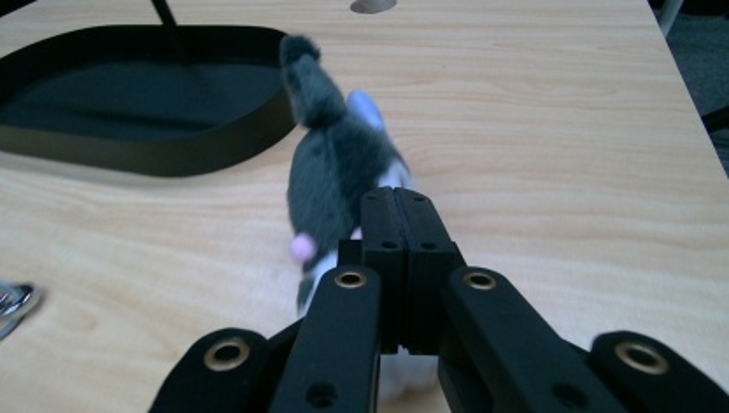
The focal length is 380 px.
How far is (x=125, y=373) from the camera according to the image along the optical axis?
0.157 metres

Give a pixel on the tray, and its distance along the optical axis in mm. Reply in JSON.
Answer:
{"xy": [148, 154], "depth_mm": 228}

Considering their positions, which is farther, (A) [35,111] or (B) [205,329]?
(A) [35,111]

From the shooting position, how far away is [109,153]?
0.238 meters

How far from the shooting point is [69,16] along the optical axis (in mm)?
497

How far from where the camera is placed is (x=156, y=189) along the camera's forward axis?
9.24 inches

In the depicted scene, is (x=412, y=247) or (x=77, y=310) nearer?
(x=412, y=247)

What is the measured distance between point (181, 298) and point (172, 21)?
25.8 centimetres

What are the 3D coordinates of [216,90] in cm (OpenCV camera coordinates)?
(-12.0, -9.5, 30.7)

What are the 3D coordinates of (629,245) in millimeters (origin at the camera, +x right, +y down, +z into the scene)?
(119, 18, 171)

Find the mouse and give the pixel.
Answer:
(328,161)

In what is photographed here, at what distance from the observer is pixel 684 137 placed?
21.4 centimetres

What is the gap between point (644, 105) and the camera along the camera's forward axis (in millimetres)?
237

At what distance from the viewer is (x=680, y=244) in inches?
6.64

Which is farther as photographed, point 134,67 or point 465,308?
point 134,67

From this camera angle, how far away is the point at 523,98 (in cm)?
25.6

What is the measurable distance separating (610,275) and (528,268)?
0.109ft

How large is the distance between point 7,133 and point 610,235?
380 mm

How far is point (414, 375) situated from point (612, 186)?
0.142 meters
